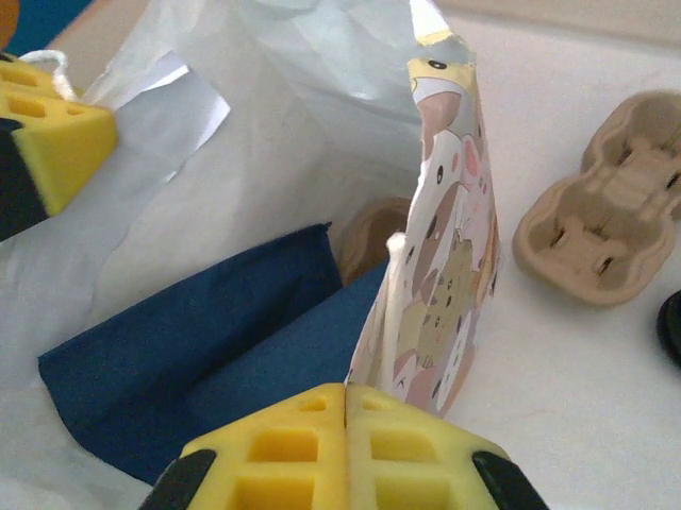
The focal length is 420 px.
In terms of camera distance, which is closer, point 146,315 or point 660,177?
point 146,315

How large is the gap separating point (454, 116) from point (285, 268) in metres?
0.17

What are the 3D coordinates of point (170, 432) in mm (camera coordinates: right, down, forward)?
(-77, 82, 192)

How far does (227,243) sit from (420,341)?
0.401ft

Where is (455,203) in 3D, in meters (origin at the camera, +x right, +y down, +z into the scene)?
(0.034, -0.015, 0.121)

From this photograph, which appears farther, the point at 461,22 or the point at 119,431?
the point at 461,22

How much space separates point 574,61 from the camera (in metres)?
0.51

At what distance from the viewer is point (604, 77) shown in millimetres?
490

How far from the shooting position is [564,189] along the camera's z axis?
0.37 m

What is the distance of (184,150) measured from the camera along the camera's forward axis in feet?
0.57

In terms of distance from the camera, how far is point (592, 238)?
14.98 inches

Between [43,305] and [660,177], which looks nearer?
[43,305]

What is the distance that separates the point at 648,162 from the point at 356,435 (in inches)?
17.84

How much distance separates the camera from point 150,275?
7.47 inches

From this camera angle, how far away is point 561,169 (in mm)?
454

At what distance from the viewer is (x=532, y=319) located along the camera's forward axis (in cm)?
39.7

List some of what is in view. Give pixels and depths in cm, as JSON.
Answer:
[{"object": "dark blue folded sheet", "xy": [213, 330], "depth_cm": 21.5}]

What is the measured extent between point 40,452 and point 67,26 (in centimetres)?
66.3
